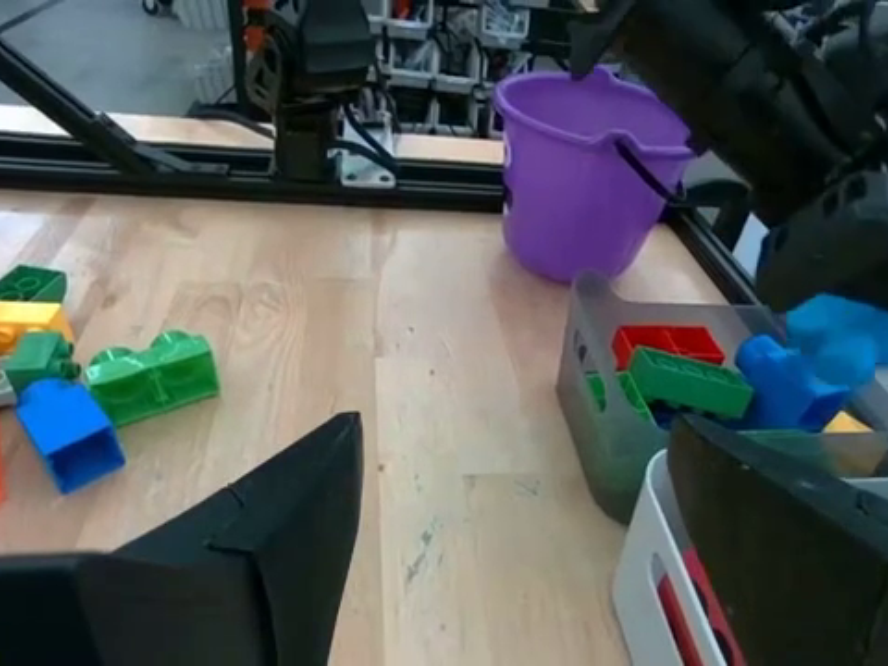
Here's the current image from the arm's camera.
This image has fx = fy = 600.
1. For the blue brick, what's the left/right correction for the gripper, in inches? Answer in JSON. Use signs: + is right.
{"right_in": 7.3}
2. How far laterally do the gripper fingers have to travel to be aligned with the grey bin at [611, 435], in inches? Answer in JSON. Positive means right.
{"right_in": 2.4}
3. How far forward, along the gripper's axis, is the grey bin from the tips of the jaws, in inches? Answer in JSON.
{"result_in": 6.4}
